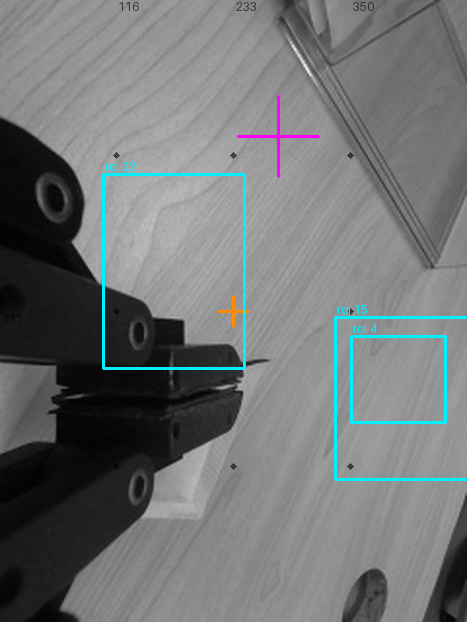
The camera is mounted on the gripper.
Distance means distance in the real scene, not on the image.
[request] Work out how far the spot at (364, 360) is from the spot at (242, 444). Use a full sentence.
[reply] As the crow flies, the spot at (364, 360) to the spot at (242, 444) is 10.4 cm.
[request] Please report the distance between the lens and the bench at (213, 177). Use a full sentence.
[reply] The z-distance from the camera to the bench at (213, 177) is 19.8 cm.
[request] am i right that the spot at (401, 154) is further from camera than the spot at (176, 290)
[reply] Yep
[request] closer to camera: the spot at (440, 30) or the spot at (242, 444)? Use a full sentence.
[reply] Of the spot at (440, 30) and the spot at (242, 444), the camera is closer to the spot at (242, 444).
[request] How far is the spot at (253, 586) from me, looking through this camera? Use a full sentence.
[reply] The estimated depth of the spot at (253, 586) from the camera is 20.8 cm.
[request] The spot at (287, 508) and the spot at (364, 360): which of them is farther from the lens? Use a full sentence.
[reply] Of the spot at (287, 508) and the spot at (364, 360), the more remote from the camera is the spot at (364, 360).
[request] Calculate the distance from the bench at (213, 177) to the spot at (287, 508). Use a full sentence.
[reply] From the bench at (213, 177) to the spot at (287, 508) it is 17.4 cm.
